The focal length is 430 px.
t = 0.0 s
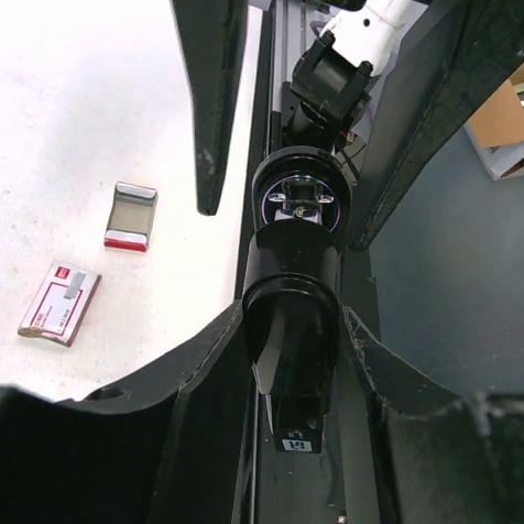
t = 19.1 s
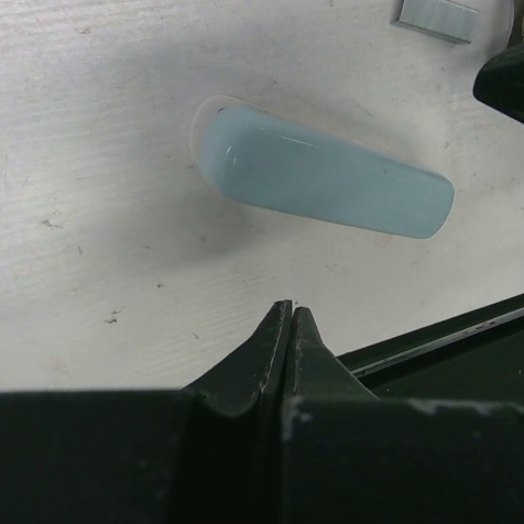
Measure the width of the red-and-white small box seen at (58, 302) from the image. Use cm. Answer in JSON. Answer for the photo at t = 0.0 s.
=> {"result_cm": 4.2}
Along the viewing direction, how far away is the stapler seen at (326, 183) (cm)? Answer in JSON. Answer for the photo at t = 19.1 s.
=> {"result_cm": 14.5}
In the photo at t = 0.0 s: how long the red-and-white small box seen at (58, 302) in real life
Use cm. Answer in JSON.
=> {"result_cm": 6.3}
